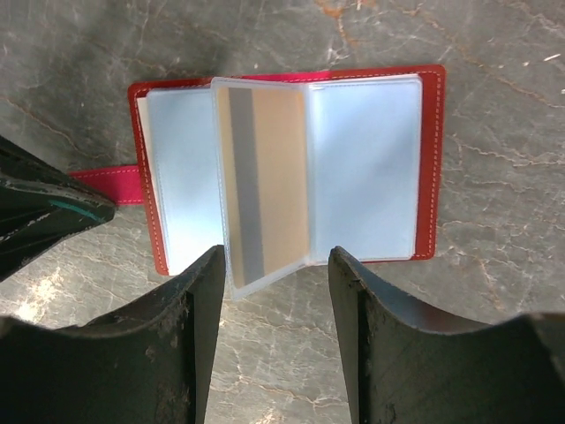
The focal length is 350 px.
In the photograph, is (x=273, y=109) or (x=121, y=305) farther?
(x=121, y=305)

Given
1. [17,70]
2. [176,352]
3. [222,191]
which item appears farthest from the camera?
[17,70]

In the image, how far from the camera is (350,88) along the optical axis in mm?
174

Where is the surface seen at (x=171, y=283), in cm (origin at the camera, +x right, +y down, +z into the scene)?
(-3.2, 2.1, 10.1)

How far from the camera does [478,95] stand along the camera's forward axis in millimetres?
180

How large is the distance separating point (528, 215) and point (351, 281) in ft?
0.51

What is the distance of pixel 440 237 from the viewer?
0.654ft

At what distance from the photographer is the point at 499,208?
19.5cm

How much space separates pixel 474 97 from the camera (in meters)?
0.18

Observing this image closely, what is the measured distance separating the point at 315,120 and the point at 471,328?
0.443ft

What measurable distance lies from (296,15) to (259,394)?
224mm

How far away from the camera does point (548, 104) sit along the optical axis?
0.594ft

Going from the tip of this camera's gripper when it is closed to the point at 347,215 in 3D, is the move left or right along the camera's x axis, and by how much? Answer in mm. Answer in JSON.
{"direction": "right", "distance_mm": 38}

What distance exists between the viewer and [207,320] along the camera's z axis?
110mm

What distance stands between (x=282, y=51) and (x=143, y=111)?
7.6cm

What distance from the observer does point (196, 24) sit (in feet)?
0.56

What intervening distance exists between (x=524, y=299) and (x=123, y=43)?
270 mm

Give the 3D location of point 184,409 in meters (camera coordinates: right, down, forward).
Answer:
(-0.024, 0.048, 0.085)

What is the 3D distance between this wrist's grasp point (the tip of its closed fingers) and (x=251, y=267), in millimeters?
19

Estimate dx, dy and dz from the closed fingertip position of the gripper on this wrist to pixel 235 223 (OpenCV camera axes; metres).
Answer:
(-0.018, -0.013, 0.003)

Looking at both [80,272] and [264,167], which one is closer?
[264,167]

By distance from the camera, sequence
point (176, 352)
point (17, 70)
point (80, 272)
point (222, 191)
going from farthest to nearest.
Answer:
point (80, 272) > point (17, 70) > point (222, 191) > point (176, 352)

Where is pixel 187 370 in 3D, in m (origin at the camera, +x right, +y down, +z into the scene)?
(-0.024, 0.040, 0.088)

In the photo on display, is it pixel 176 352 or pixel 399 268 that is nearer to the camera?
pixel 176 352

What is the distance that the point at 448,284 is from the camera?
8.16 inches

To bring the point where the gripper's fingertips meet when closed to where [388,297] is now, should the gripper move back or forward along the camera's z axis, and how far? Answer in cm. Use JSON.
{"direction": "back", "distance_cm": 6.0}
